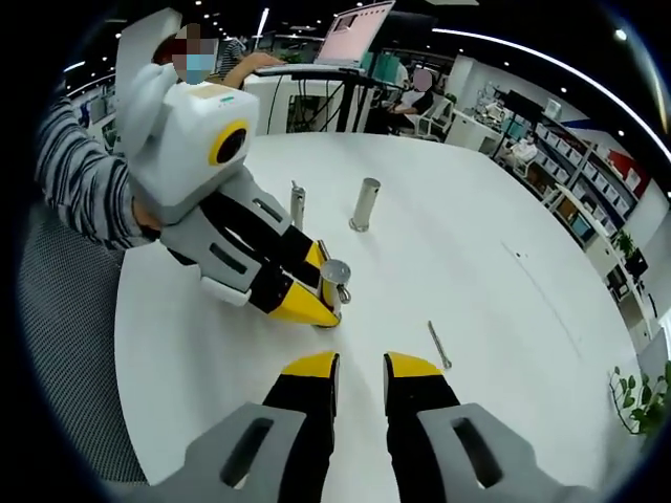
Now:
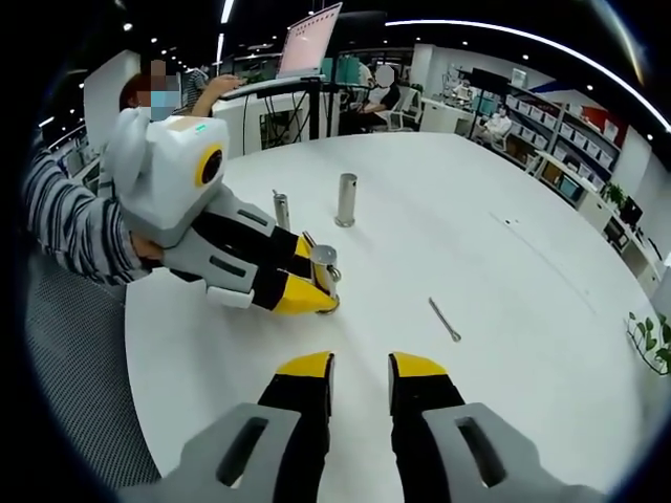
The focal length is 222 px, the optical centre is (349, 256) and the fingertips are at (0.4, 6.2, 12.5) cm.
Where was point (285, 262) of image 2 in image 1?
[293, 265]
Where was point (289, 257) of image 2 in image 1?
[298, 261]
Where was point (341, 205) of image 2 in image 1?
[358, 209]
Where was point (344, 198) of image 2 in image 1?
[363, 203]
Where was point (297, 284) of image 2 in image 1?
[300, 293]
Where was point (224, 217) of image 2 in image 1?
[237, 203]
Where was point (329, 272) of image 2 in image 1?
[338, 292]
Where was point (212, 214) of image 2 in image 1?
[224, 196]
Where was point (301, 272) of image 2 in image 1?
[307, 280]
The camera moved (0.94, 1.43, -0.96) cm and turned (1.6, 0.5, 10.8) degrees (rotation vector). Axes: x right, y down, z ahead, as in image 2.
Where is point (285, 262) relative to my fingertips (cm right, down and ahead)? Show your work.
Same point in image 1: (293, 265)
Lens distortion: small
Corrected for the turn = (293, 265) rotated by (-1.6, -0.5, -10.8) degrees = (294, 282)
Disparity in y = 282 - 262 = 20 px
Pixels from centre = 282 - 256 = 26 px
Depth = (focal length * move down - pixels from centre * move ahead) / disparity = (222 * 1.43 - 26 * (-0.96)) / 20 = (317.46 - (-24.96)) / 20 = 342.42 / 20 = 17.1 cm
Right of the camera: about -5.1 cm
Down from the camera: about 0.5 cm
Offset = (right, down, depth) - fingertips = (-5.1, 0.5, 17.1) - (0.4, 6.2, 12.5) = (-5.5, -5.7, 4.6) cm
If I closed now, would that point be between the fingertips? no
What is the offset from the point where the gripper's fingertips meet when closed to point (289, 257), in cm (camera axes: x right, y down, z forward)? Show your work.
Same point in image 1: (298, 261)
Lens distortion: small
Corrected for the turn = (298, 261) rotated by (-1.6, -0.5, -10.8) degrees = (298, 277)
Disparity in y = 277 - 257 = 20 px
Pixels from centre = 277 - 256 = 21 px
Depth = (focal length * move down - pixels from centre * move ahead) / disparity = (222 * 1.43 - 21 * (-0.96)) / 20 = (317.46 - (-20.16)) / 20 = 337.62 / 20 = 16.9 cm
Right of the camera = (x - centre x) * depth / focal length = (289 - 349) * 16.9 / 222 = -4.6 cm
Down from the camera = (y - centre y) * depth / focal length = (257 - 256) * 16.9 / 222 = 0.1 cm
Offset = (right, down, depth) - fingertips = (-4.6, 0.1, 16.9) - (0.4, 6.2, 12.5) = (-5.0, -6.1, 4.4) cm
If I closed now, would that point be between the fingertips? no
